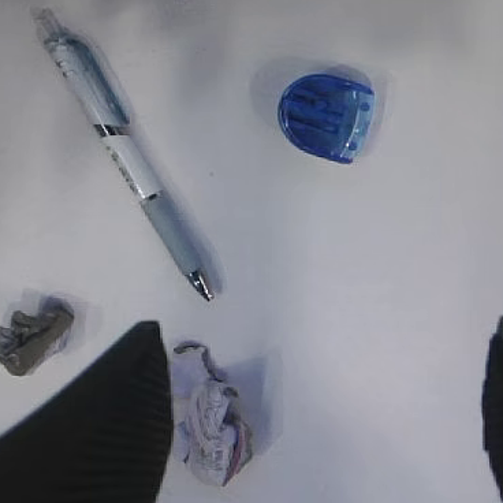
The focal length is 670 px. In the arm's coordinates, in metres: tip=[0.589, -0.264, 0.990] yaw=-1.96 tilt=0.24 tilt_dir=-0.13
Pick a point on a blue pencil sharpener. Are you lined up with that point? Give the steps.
Blue pencil sharpener: pixel (328, 118)
Where the gripper would land: (340, 170)
Error right in the image ≈ -0.005 m
Error up in the image ≈ 0.025 m
Image right, in the arm's axes = (cos(yaw), sin(yaw)) = (cos(-1.96), sin(-1.96)) = (-0.379, -0.925)
Image up, in the arm's axes = (-sin(yaw), cos(yaw)) = (0.925, -0.379)
Move = error right × image right + error up × image up = -0.005 × (-0.379, -0.925) + 0.025 × (0.925, -0.379) = (0.025, -0.005) m
Goal = tip + move = (0.589, -0.264) + (0.025, -0.005) = (0.614, -0.269) m
Distance to move = √(0.025² + (-0.005)²) = 0.025 m
Lined up (within 0.02 m)? 0.025 ≥ 0.02, so no
